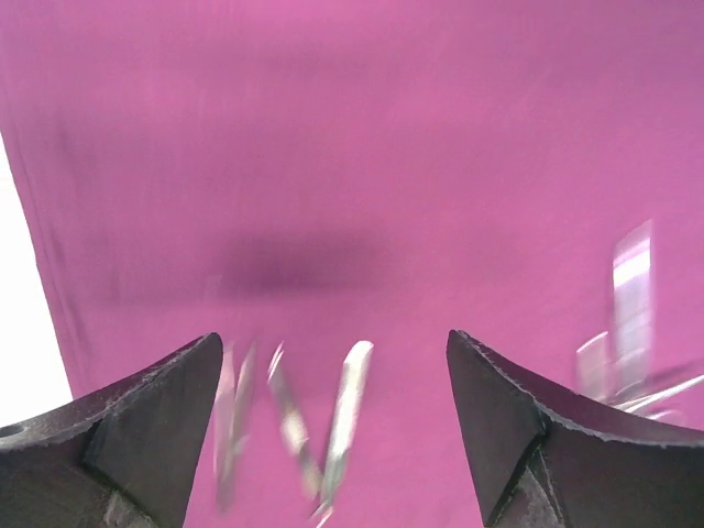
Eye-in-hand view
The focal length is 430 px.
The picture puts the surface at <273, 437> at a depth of 0.230 meters.
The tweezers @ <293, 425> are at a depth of 0.228 meters.
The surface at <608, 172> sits 0.208 meters from the camera.
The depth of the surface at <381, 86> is 0.179 meters.
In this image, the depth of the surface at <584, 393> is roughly 0.253 meters.
